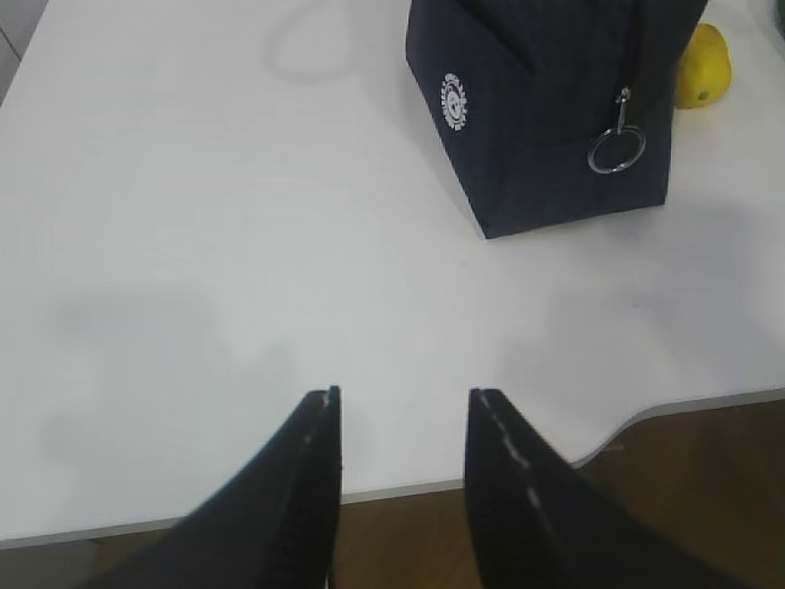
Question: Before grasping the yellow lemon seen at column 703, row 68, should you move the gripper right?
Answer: Yes.

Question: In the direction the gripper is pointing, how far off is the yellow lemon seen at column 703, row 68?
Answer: 13.1 inches.

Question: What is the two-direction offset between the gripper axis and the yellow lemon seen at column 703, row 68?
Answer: 8.1 inches right, 2.2 inches up.

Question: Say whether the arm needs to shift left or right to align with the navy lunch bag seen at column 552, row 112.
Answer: Right.

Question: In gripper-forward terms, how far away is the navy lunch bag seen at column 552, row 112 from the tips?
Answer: 8.3 inches.

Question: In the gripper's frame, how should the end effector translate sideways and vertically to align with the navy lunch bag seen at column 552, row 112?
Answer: 3.0 inches right, 1.6 inches up.

